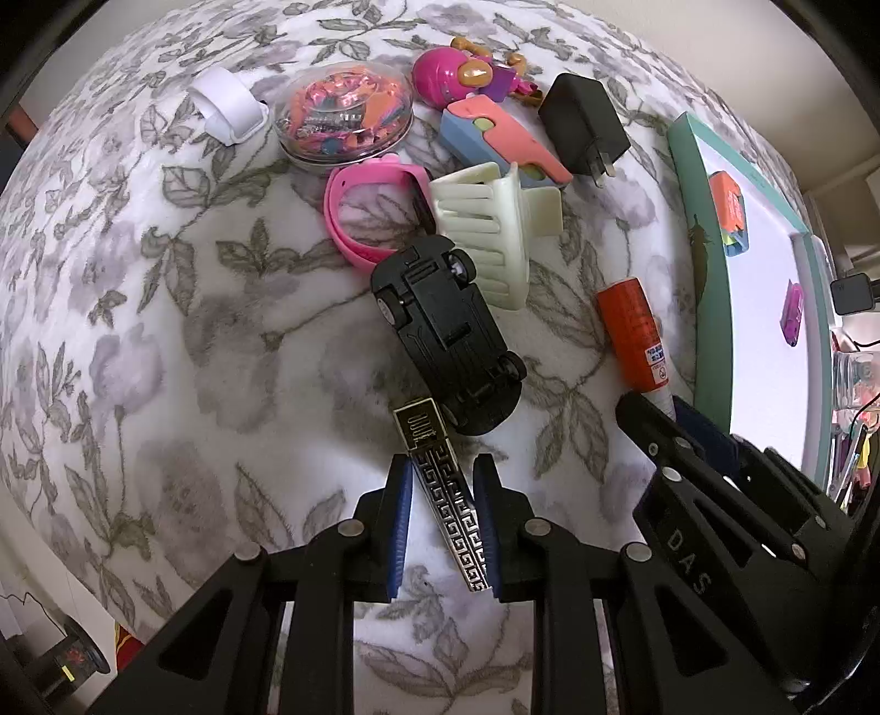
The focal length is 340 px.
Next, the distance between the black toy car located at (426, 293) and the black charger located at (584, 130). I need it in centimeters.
Roughly 12.2 cm in a straight line.
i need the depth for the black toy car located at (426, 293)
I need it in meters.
Roughly 0.106 m.
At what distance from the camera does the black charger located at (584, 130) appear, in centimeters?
Somewhere near 12.1 cm.
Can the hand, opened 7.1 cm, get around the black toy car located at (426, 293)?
yes
